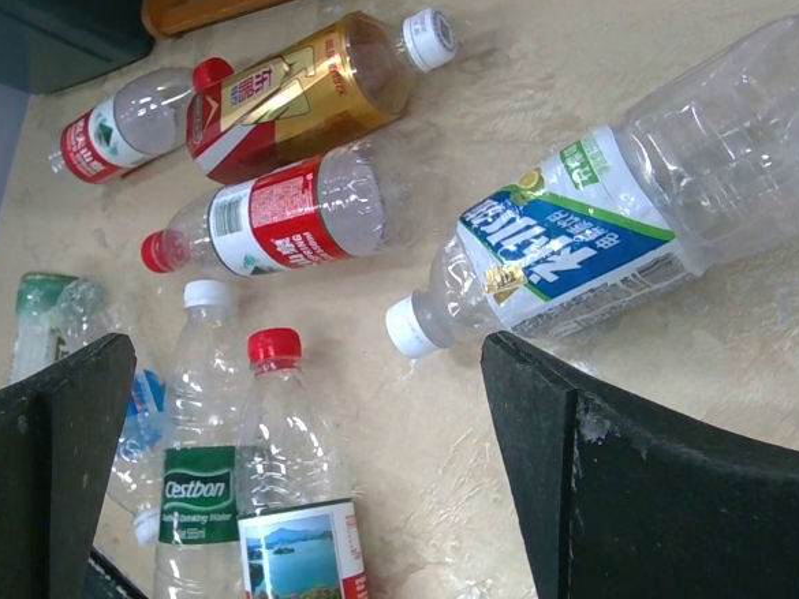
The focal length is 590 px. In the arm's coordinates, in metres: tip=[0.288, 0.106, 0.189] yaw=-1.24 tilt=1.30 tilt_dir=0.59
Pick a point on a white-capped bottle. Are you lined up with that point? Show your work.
White-capped bottle: at (738, 156)
Spot straight below the gripper: (562, 396)
Offset right in the image ~ 0.089 m
Offset up in the image ~ 0.067 m
Image right, in the arm's axes = (cos(yaw), sin(yaw)) = (cos(-1.24), sin(-1.24)) = (0.325, -0.946)
Image up, in the arm's axes = (-sin(yaw), cos(yaw)) = (0.946, 0.325)
Move = offset right * image right + offset up * image up = 0.089 * (0.325, -0.946) + 0.067 * (0.946, 0.325) = (0.092, -0.062) m
New position = tip + move = (0.288, 0.106) + (0.092, -0.062) = (0.380, 0.044) m
Length of the move = sqrt(0.092**2 + (-0.062)**2) = 0.111 m
Lined up (within 0.02 m)? 0.111 >= 0.02, so no
